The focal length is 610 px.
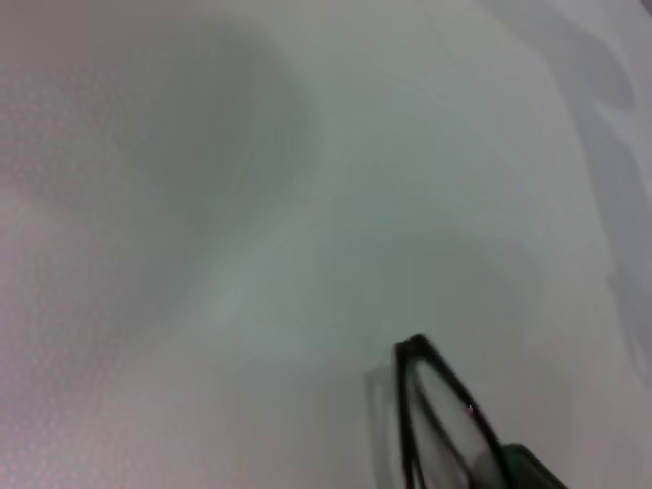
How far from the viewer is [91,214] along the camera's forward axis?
0.593 ft

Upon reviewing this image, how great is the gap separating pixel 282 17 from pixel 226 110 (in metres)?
0.059

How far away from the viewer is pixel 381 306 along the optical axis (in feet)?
0.763

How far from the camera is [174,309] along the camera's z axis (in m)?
0.187

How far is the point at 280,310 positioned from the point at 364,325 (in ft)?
0.114

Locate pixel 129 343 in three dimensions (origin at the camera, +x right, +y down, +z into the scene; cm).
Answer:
(-5.8, 2.8, 17.7)

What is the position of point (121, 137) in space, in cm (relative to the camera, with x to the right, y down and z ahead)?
(-6.6, -3.4, 19.3)

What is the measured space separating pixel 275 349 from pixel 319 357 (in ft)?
0.055

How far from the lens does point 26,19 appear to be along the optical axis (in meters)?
0.186

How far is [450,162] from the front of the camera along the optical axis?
286 millimetres

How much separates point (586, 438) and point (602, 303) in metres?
0.077

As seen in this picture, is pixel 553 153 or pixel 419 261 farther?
pixel 553 153

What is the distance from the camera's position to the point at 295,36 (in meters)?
0.254

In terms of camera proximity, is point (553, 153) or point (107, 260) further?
point (553, 153)

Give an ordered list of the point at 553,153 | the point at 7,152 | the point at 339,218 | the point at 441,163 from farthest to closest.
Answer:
1. the point at 553,153
2. the point at 441,163
3. the point at 339,218
4. the point at 7,152

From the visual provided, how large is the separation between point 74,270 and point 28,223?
0.017 meters

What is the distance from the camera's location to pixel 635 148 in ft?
1.341

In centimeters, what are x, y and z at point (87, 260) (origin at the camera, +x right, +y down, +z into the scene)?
(-7.0, 0.4, 17.6)

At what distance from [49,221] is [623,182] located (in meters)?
0.335

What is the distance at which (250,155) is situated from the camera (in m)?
0.220

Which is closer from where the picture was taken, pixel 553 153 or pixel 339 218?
pixel 339 218

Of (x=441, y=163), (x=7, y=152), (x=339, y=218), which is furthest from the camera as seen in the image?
(x=441, y=163)

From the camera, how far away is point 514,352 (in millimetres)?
271
